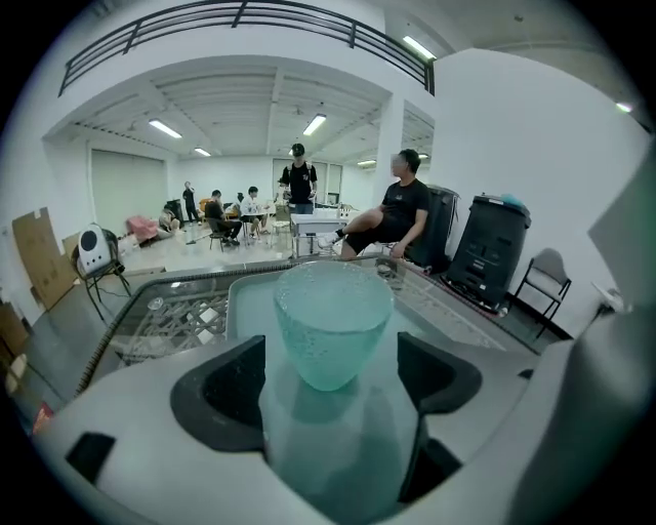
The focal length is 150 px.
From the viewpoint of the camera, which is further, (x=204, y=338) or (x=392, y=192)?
(x=392, y=192)

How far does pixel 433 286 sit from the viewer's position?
0.31 m

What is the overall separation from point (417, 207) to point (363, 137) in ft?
12.95

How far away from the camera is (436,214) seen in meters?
1.51

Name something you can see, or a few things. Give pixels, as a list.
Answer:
- untouched cup (333, 317)

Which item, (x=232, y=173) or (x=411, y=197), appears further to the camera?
(x=232, y=173)

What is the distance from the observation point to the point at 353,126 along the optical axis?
295.0cm

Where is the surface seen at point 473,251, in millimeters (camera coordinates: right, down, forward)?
(1353, -94, 1167)

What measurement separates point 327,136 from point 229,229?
381.1 cm

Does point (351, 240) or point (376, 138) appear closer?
point (351, 240)

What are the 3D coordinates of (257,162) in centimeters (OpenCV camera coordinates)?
(-255.6, -349.0, 462.0)

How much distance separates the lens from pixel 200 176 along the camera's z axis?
13.399 feet

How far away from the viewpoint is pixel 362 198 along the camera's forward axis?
558.4cm

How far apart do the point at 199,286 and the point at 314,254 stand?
1.98m

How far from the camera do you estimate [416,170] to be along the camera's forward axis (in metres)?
1.14

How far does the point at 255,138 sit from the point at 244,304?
17.869 feet

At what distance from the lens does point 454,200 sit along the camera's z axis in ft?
4.86

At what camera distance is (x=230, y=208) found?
4.95 metres
